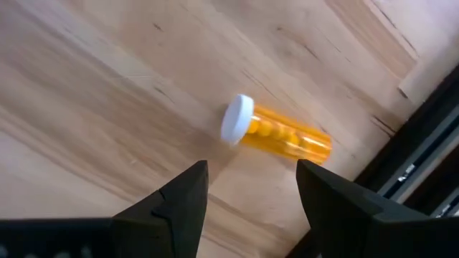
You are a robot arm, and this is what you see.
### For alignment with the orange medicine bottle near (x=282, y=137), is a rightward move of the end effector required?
yes

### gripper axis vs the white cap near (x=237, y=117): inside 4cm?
yes

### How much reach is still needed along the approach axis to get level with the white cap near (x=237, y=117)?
1.7cm

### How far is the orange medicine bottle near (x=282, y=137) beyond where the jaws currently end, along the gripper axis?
2.7cm

